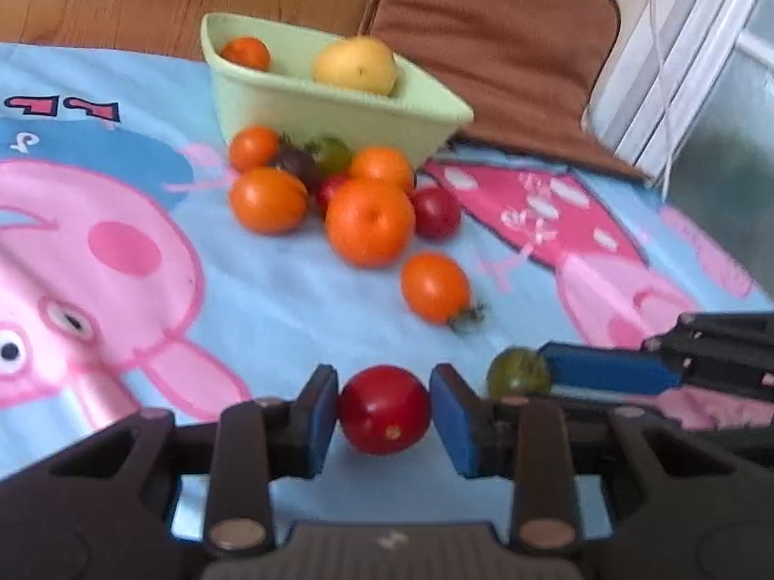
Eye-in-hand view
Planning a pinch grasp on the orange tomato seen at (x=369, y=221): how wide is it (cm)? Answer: 4.0
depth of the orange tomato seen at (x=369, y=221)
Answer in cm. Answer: 22.9
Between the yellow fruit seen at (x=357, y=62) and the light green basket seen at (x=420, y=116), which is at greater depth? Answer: yellow fruit
